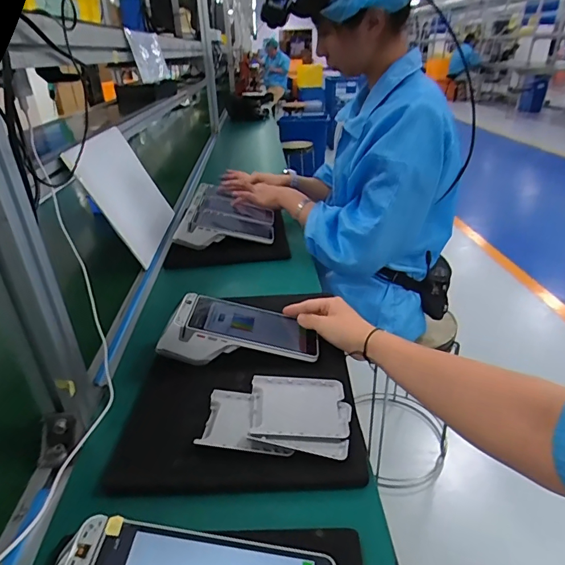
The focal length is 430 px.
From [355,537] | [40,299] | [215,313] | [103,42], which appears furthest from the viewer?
[103,42]

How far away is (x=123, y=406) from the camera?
0.509 m

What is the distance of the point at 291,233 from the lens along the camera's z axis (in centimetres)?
97.1

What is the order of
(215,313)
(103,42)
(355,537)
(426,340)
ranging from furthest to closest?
(426,340), (103,42), (215,313), (355,537)

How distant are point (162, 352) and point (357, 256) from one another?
15.77 inches

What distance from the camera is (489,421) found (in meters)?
0.366

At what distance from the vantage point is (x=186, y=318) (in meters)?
0.529

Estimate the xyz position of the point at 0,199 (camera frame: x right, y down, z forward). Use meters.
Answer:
(-0.227, -0.067, 0.345)

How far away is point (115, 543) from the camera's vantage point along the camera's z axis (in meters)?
0.298

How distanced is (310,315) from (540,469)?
0.308 metres

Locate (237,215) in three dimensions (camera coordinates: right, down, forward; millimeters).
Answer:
(-101, -150, 961)

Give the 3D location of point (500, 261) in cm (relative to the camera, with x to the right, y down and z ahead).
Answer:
(122.8, -12.0, 241.3)

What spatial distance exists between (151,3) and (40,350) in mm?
2259

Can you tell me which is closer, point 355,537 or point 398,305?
point 355,537

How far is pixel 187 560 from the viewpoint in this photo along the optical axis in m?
0.299

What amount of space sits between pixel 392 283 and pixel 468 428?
55.6cm

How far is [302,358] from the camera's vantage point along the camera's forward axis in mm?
536

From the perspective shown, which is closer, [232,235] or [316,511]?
[316,511]

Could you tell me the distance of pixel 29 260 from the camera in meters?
0.377

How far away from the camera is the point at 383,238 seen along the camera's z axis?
794 mm

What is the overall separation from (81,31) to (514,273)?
2269 millimetres

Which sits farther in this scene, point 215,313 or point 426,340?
point 426,340

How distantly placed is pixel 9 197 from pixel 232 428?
11.56 inches
